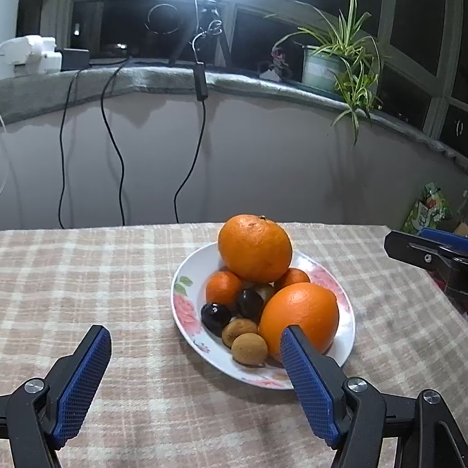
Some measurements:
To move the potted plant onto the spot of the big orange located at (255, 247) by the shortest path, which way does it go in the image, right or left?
Left
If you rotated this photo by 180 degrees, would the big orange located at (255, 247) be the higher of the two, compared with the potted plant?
Yes
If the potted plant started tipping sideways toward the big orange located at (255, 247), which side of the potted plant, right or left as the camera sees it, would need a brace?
Left
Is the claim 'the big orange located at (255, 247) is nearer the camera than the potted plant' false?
No
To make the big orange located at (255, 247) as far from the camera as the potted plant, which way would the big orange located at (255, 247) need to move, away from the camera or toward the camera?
Away from the camera
